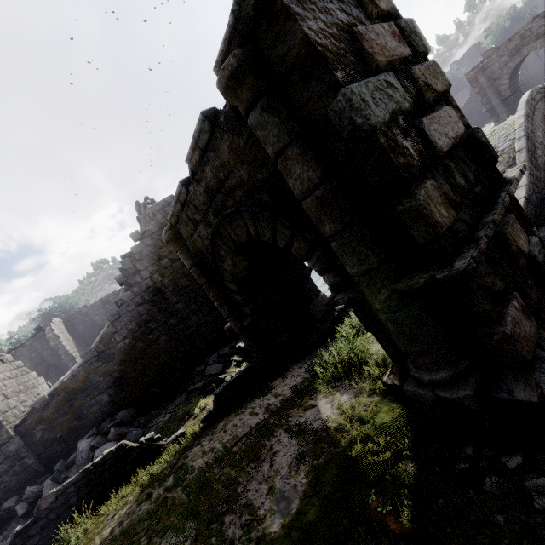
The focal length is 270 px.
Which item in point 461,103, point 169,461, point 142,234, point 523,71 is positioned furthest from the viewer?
point 461,103

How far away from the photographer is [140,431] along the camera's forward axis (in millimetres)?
8992

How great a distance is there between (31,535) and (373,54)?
10.3 meters

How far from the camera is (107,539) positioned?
4.67 m

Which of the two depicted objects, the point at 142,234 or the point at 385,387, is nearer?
the point at 385,387

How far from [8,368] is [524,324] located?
18.6m

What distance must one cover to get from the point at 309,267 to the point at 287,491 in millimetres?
6172

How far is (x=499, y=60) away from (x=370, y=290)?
104 ft

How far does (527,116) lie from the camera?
12133 millimetres

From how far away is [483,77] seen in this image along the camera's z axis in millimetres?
24000

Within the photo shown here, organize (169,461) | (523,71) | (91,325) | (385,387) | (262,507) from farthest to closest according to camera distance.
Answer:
1. (523,71)
2. (91,325)
3. (169,461)
4. (385,387)
5. (262,507)

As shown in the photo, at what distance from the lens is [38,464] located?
9414 millimetres

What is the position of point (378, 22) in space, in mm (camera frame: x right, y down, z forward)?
(1416, -3339, 3641)

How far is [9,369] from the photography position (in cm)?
1287

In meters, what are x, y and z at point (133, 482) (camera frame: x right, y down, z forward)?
(-2.96, 4.47, 5.80)

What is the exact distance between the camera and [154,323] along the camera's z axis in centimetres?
1200

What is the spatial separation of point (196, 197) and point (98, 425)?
9.96 meters

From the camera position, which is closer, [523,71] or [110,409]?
[110,409]

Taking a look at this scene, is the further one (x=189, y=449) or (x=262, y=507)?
(x=189, y=449)

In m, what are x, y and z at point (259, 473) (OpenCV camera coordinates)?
(-0.21, 3.16, 4.29)

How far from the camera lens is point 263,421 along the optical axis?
5340mm

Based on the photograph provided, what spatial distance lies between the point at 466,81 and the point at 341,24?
81356mm

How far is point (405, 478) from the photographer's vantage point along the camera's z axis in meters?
3.45
